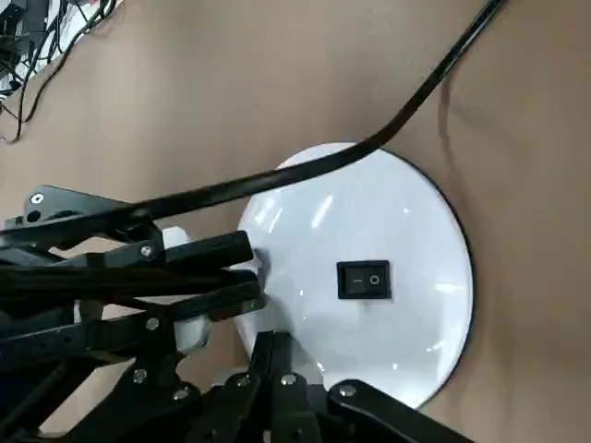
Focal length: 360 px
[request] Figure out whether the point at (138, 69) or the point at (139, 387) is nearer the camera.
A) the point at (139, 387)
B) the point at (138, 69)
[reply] A
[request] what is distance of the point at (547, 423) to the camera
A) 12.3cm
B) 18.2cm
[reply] A
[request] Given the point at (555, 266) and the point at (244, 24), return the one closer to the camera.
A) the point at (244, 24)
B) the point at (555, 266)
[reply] B
